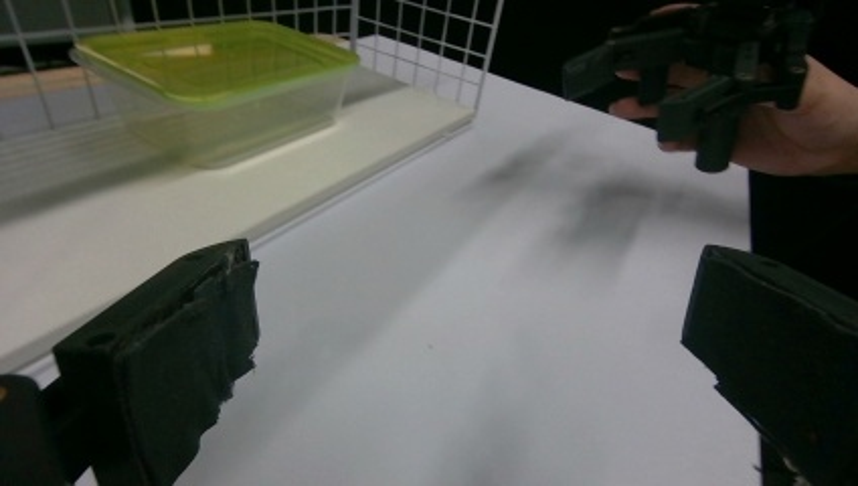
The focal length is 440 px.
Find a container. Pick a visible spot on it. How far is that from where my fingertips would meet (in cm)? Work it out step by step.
Where the fingertips would meet: at (466, 272), depth: about 11.4 cm
Container: at (225, 88), depth: about 23.9 cm
Forward = object depth - fingertip depth = 23.9 - 11.4 = 12.5 cm
Right of the fingertips: about -12.1 cm
Down from the fingertips: about -9.3 cm
Straight-line distance = sqrt(forward^2 + right^2 + down^2) = sqrt(12.5^2 + (-12.1)^2 + (-9.3)^2) = 19.7 cm
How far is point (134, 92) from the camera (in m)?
0.23
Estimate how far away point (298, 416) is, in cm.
16.8
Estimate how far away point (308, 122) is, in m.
0.31
